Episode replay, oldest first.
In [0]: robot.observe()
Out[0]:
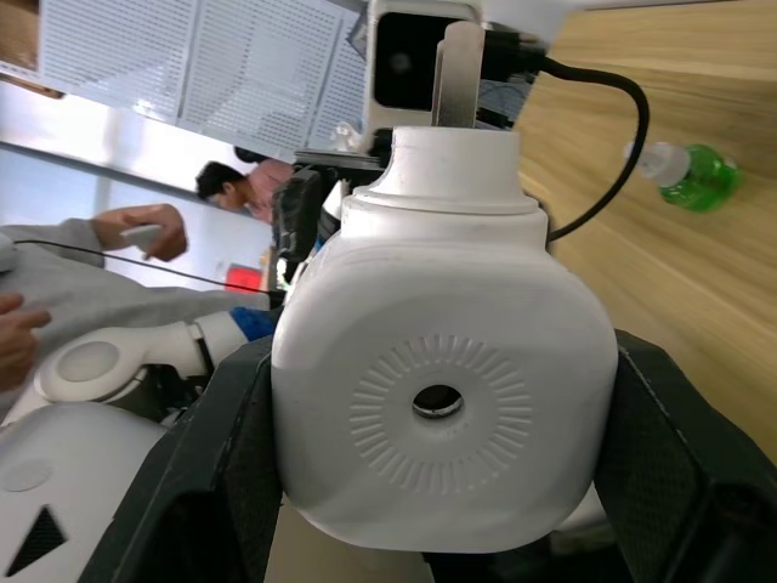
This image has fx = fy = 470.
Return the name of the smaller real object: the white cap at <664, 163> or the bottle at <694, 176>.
white cap
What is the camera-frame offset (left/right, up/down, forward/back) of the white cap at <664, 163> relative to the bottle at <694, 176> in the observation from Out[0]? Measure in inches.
left 1.0, up 0.3, back 0.2
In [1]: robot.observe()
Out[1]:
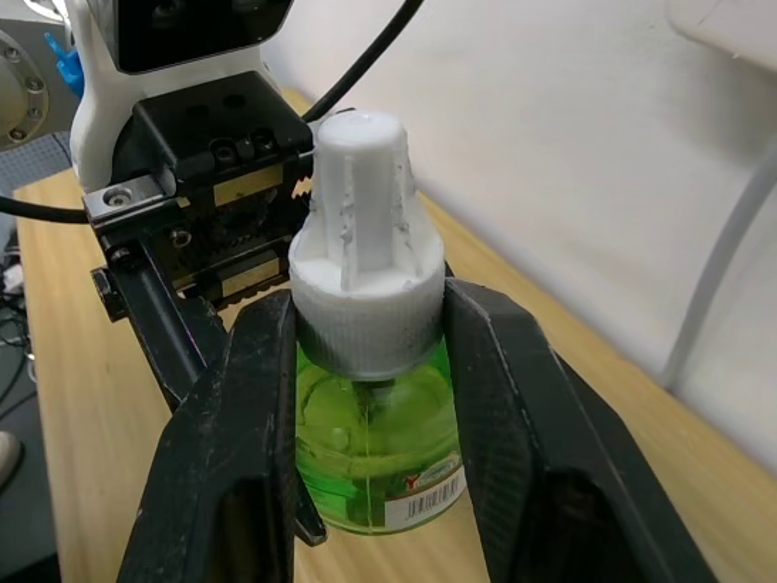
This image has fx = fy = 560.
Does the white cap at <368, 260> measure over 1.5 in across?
no
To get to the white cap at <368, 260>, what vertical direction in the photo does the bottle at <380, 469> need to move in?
up
